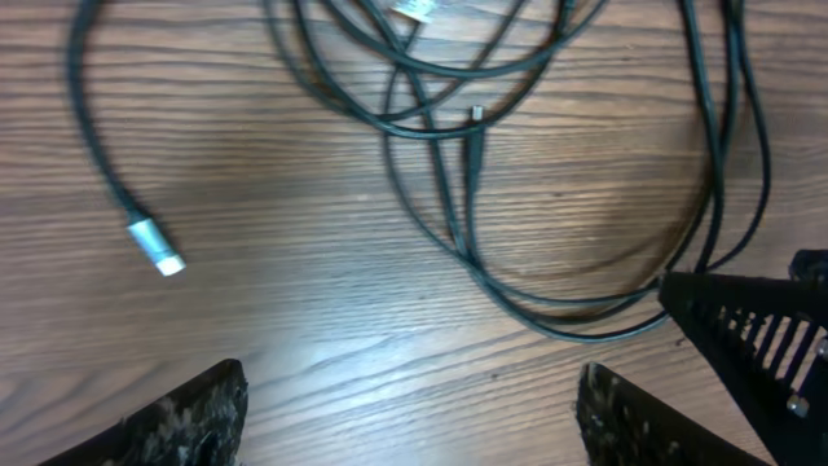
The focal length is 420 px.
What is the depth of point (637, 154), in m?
0.221
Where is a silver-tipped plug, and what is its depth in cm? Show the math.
Pixel: (145, 232)
Edges: (137, 221), (176, 272)
Apparent span = √((176 - 137)² + (272 - 221)²) = 64 px
Actual span ≈ 2.8 cm
Depth = focal length · actual span / apparent span = 420 · 2.8 / 64 = 18.4 cm
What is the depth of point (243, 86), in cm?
17.9
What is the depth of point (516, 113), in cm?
20.3
